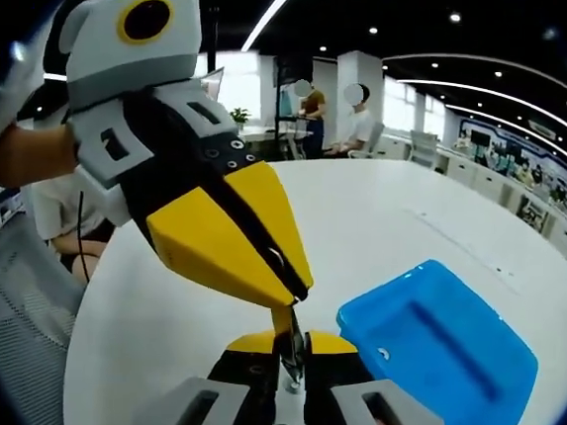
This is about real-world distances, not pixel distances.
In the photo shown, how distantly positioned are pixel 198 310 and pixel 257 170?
163mm

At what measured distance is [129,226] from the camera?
1.039 ft

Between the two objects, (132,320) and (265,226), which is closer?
(265,226)

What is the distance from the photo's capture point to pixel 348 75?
10.394 ft

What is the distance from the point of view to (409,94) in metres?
3.933

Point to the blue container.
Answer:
(486, 374)

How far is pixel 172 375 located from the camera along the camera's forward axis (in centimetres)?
10.9

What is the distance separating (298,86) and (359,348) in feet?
6.816

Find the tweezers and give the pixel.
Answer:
(290, 361)

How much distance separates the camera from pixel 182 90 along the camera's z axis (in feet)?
0.301

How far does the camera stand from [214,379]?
54 mm

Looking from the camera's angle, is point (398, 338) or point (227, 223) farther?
point (398, 338)

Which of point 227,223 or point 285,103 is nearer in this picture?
point 227,223

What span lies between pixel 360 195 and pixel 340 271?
0.264 m

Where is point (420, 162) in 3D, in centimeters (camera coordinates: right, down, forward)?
(173.8, -67.8, 222.3)

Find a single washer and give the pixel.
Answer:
(382, 353)

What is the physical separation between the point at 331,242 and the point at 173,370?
24.2 centimetres

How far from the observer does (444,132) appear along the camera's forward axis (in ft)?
13.914

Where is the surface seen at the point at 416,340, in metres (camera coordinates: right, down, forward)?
(0.119, 0.113, 0.133)

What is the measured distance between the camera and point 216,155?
0.247ft
